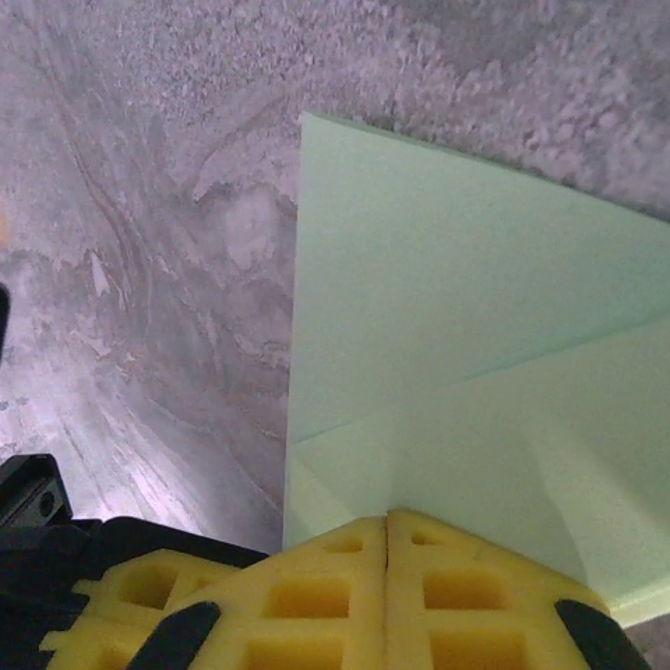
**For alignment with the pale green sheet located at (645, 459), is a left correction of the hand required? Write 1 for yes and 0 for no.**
0

